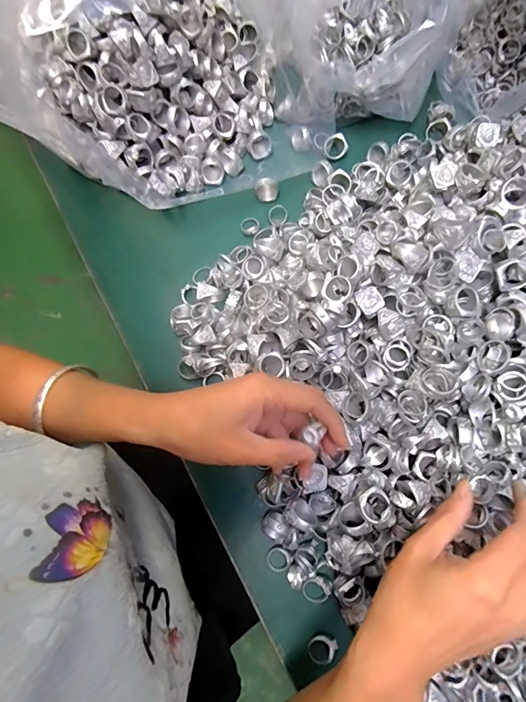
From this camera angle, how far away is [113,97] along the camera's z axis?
40.2 cm

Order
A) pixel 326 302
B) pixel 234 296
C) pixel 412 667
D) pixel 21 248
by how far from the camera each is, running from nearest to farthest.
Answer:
pixel 412 667, pixel 326 302, pixel 234 296, pixel 21 248

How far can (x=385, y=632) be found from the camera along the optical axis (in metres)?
0.23

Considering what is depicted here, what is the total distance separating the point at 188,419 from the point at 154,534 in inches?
6.11

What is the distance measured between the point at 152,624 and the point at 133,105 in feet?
1.44

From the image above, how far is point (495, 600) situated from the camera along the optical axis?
20.9 cm

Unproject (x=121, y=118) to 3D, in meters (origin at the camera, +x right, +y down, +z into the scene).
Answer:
(-0.140, -0.232, 0.401)

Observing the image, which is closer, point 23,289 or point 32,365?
point 32,365

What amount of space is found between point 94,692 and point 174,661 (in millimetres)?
68

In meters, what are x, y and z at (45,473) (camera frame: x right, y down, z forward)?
(-0.124, 0.070, 0.237)

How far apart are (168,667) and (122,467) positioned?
19.9 cm

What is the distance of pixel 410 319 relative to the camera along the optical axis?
33.6cm

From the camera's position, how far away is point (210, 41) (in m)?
0.42

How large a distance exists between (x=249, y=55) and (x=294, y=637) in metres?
0.60

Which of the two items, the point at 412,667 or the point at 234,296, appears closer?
the point at 412,667

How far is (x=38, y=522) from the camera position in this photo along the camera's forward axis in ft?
0.68

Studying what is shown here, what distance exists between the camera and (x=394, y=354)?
0.34 m

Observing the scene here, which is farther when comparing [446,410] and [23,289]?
[23,289]

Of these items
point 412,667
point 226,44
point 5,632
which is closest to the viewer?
point 5,632

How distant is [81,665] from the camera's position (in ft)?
0.63

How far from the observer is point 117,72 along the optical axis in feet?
1.34

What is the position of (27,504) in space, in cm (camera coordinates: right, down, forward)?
(-11.7, 7.7, 20.8)
